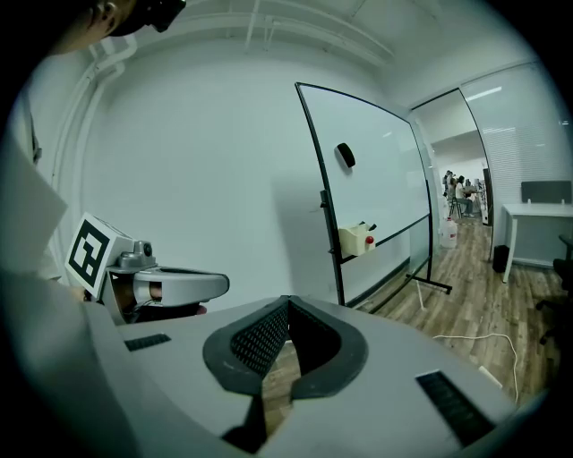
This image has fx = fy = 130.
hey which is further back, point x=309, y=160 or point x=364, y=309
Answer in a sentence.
Between point x=309, y=160 and point x=364, y=309, the greater distance from the camera belongs to point x=364, y=309.
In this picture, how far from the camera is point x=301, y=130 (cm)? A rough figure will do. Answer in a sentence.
Point x=301, y=130 appears at a camera distance of 96 centimeters.
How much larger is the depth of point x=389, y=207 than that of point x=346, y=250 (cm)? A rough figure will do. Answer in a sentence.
From the viewpoint, point x=389, y=207 is farther than point x=346, y=250 by approximately 13 centimeters.
